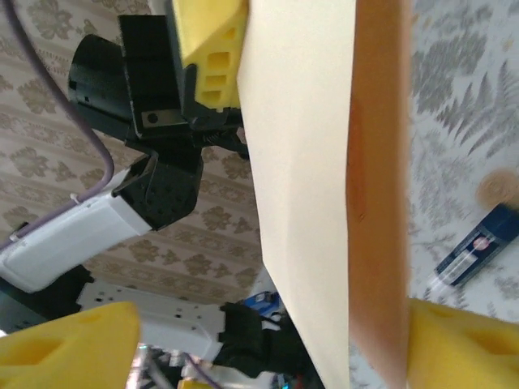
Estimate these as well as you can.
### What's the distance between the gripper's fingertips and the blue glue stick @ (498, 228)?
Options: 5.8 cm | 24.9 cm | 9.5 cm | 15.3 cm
24.9 cm

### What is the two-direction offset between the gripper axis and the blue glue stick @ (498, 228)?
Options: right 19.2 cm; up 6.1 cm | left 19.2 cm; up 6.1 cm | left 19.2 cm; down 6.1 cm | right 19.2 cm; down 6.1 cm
right 19.2 cm; down 6.1 cm

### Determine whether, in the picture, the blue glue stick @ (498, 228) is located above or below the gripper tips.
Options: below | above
above

